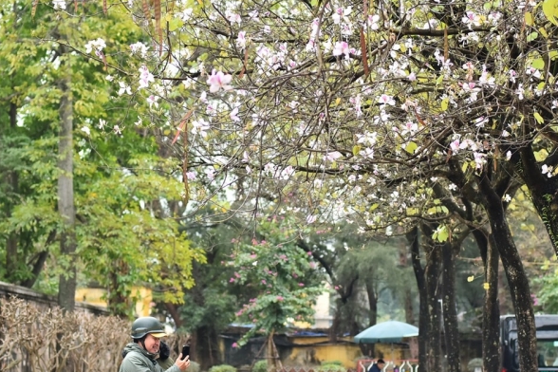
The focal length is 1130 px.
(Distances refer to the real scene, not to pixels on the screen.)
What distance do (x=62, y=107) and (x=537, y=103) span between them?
60.2 feet

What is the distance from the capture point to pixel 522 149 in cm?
1091

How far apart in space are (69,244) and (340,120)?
17.2 m

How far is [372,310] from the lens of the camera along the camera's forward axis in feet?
194

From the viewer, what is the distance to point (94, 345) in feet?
80.0

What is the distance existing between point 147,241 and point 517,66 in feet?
65.7

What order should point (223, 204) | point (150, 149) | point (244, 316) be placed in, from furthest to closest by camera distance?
1. point (244, 316)
2. point (150, 149)
3. point (223, 204)

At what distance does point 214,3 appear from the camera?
1173 centimetres

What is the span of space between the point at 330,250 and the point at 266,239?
1295 cm

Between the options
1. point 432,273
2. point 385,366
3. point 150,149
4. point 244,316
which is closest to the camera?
point 432,273

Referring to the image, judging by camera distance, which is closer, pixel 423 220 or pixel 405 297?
pixel 423 220

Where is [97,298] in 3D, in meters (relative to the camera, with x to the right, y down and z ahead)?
(-10.16, 6.31, 63.96)

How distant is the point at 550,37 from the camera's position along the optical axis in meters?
10.3

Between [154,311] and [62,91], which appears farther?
[154,311]

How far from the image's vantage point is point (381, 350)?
2195 inches

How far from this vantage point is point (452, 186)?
19316 mm

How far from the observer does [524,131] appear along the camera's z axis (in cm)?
1116

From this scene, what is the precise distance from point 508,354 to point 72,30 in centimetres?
1224

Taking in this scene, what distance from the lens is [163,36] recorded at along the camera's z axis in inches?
429

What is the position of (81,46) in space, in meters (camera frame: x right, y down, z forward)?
(-4.38, -3.08, 25.46)

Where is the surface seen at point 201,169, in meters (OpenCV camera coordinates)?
(-1.05, -0.23, 15.56)

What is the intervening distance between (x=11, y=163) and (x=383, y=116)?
1935cm

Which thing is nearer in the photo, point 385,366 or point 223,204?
point 223,204
